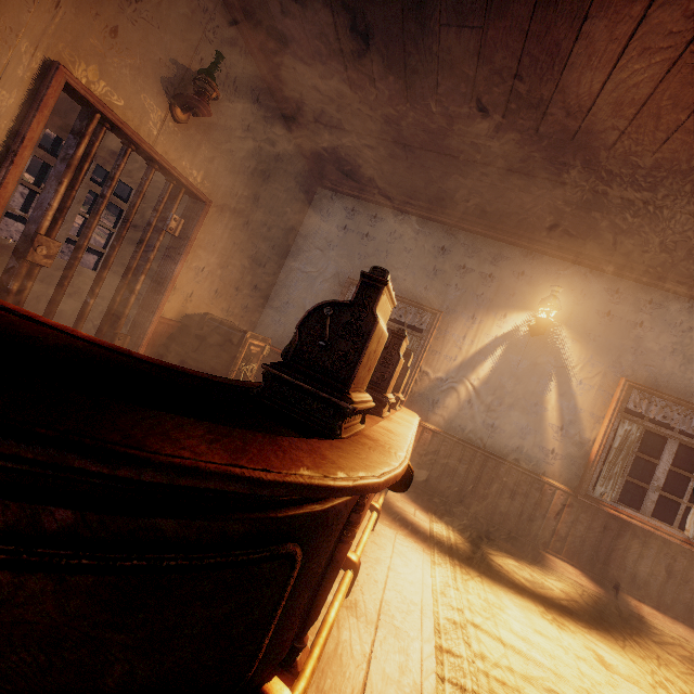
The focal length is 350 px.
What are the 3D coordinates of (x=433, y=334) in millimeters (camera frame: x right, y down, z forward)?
(1263, -183, 5082)

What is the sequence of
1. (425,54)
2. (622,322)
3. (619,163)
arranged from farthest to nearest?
1. (622,322)
2. (619,163)
3. (425,54)

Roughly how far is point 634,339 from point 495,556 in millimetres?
3376

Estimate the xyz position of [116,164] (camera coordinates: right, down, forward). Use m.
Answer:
(-1.92, -1.52, 2.89)

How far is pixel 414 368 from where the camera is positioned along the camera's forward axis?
16.6ft

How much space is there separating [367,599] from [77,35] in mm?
4031

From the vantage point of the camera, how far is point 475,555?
10.8 ft

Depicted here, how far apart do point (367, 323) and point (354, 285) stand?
4339mm

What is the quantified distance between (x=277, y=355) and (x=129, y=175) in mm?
3252

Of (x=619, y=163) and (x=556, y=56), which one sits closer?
(x=556, y=56)

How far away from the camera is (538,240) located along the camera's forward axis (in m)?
4.93

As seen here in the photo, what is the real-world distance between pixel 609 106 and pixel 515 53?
2.89 feet

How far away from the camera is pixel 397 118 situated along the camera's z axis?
3.90 metres

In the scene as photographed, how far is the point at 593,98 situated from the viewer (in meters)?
2.78

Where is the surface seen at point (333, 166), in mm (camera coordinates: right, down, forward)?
(-213, -2837, 5453)

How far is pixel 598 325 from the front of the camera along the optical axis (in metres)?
4.70

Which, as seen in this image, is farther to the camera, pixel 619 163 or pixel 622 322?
pixel 622 322

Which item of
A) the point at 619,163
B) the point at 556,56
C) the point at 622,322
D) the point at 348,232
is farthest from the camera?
the point at 348,232

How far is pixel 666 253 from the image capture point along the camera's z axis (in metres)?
4.17

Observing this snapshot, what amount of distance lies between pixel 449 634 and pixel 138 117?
430 centimetres

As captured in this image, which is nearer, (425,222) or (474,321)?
(474,321)

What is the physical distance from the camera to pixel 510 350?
193 inches

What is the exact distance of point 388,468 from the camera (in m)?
1.02
